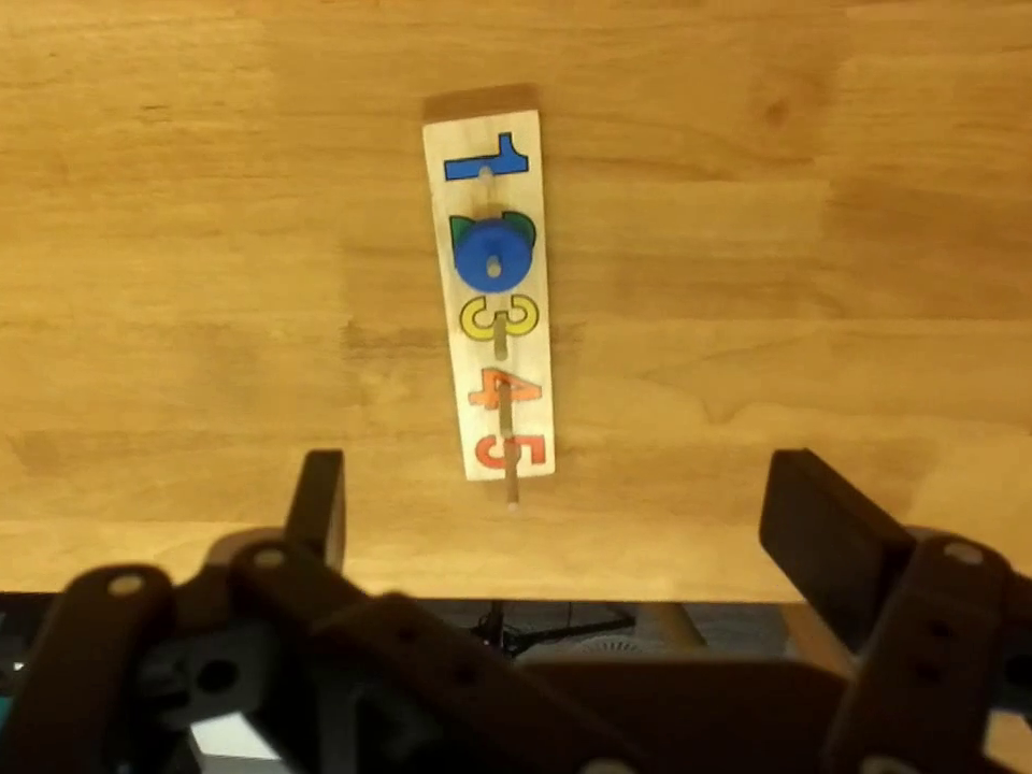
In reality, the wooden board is 5 cm wide.
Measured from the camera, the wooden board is 43 cm away.
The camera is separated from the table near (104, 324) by 44 cm.
